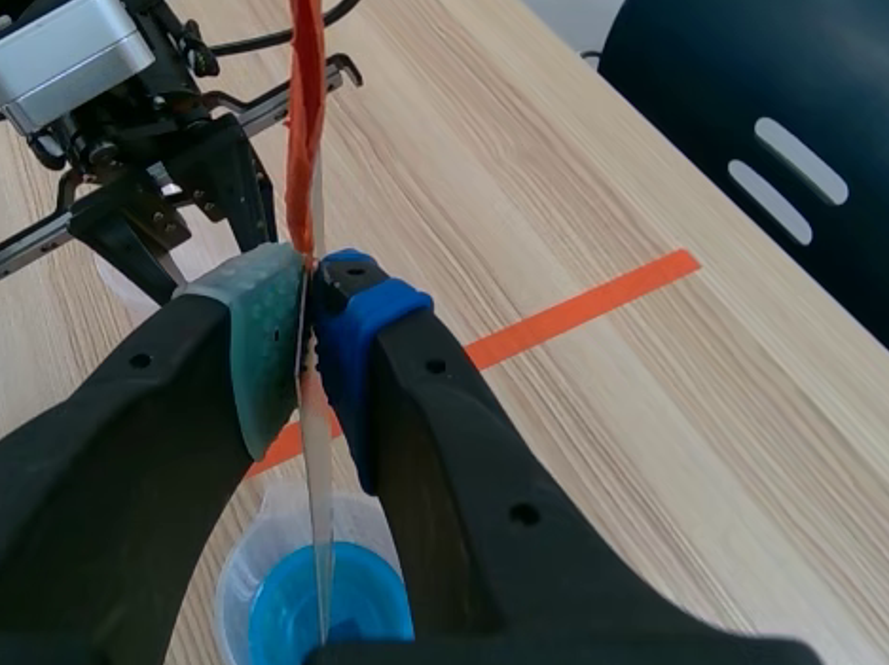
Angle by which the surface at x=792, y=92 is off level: 78°
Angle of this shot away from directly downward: 31°
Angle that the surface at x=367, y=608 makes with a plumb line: 64°
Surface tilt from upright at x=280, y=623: 63°
